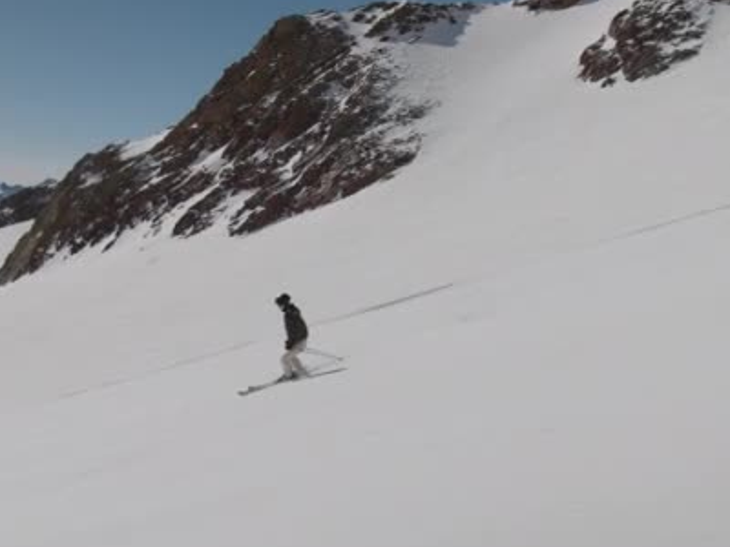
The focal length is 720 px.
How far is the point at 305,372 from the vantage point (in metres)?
13.1

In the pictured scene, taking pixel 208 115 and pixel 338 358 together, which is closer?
pixel 338 358

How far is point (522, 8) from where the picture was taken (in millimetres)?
62007

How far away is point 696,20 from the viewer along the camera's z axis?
126 feet

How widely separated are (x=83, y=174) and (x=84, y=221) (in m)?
15.5

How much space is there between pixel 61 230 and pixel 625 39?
4905cm

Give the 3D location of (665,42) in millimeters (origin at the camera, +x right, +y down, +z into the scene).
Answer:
(15448, -11905, 37979)

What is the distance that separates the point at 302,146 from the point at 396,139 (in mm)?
7793

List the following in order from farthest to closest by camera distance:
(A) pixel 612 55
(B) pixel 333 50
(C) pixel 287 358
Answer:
(B) pixel 333 50
(A) pixel 612 55
(C) pixel 287 358

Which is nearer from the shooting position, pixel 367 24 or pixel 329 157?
pixel 329 157

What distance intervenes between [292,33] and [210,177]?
15.3 m

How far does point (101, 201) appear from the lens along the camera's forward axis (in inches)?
2414

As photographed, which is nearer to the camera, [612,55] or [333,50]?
[612,55]

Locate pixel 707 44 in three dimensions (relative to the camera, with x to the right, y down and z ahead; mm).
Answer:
(17006, -11406, 36760)

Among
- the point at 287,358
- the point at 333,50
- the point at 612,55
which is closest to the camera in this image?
the point at 287,358

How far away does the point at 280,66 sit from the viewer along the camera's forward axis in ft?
190

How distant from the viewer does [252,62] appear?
62683 mm

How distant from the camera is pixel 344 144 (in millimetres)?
43859

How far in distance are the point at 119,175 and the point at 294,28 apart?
20245 mm

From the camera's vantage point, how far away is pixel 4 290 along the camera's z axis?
184ft

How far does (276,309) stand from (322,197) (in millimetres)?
15154

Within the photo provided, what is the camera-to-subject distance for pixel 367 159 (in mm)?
41666

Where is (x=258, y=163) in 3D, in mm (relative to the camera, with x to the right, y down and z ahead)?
(-7328, -7547, 49210)
